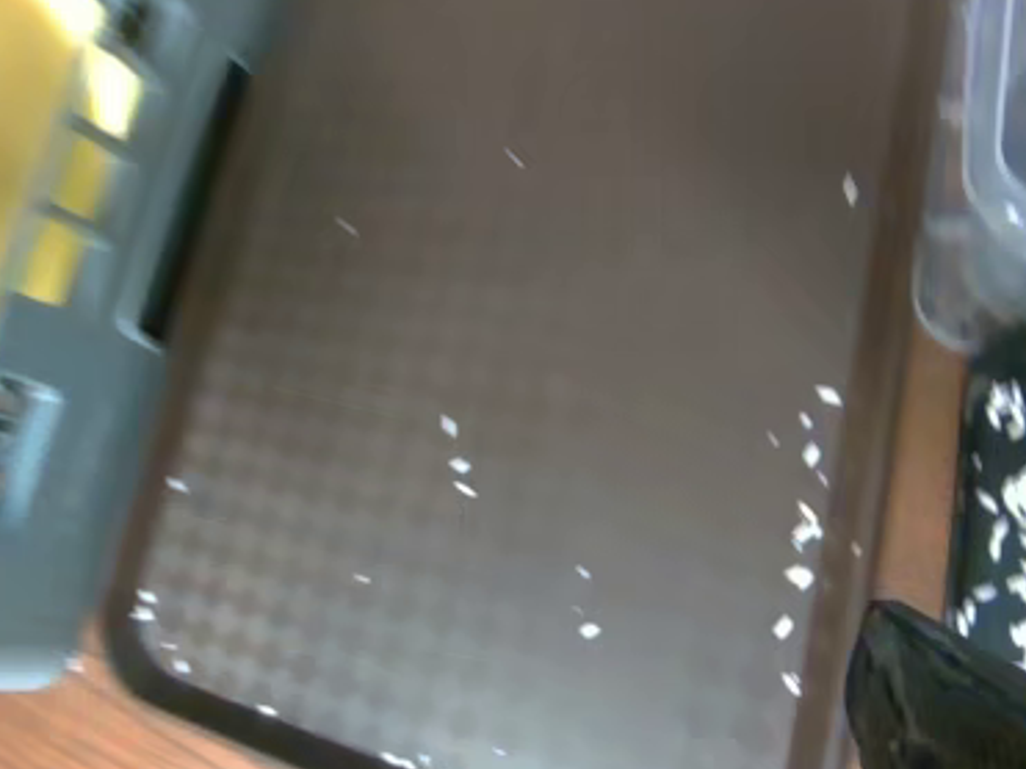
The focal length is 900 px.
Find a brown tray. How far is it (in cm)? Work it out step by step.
Location: (548, 250)
Opposite edges: (191, 267), (897, 383)
Size in pixels = √((897 − 191)² + (383 − 267)²) = 715 px
Actual size ≈ 30.9 cm
Depth = focal length × actual size / size in pixels = 900 × 30.9 / 715 = 38.9 cm
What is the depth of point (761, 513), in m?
0.311
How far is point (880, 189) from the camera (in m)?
0.324
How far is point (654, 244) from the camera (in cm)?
35.4
